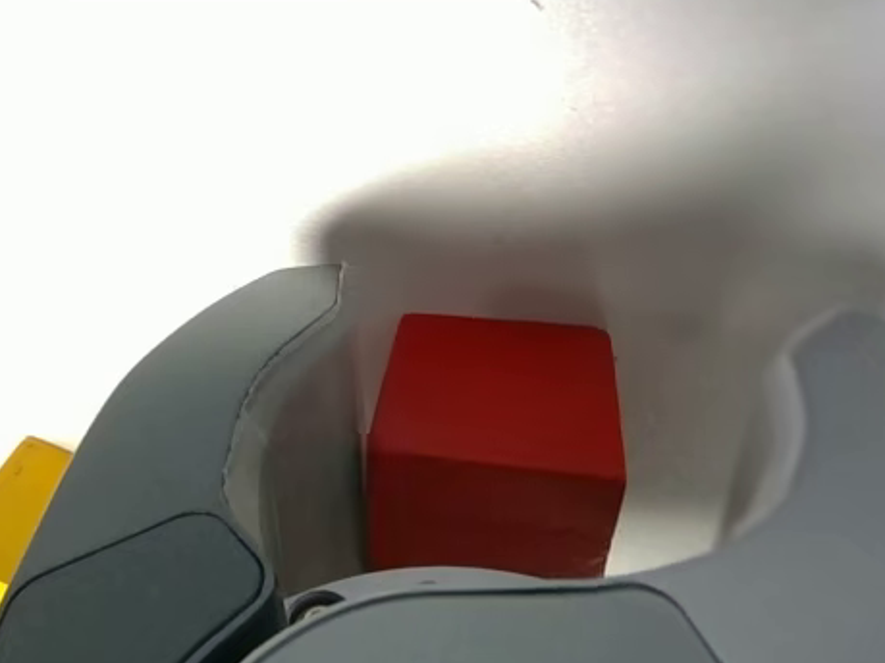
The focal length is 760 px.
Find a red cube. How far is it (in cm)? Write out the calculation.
Pixel: (494, 438)
Endpoints: (370, 439), (624, 453)
Apparent size = √((624 − 370)² + (453 − 439)²) = 254 px
Actual size ≈ 3.9 cm
Distance from the camera = focal length × actual size ÷ apparent size = 760 × 3.9 ÷ 254 = 11.7 cm
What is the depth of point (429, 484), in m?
0.119
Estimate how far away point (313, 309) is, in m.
0.105
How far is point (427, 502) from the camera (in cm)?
12.1
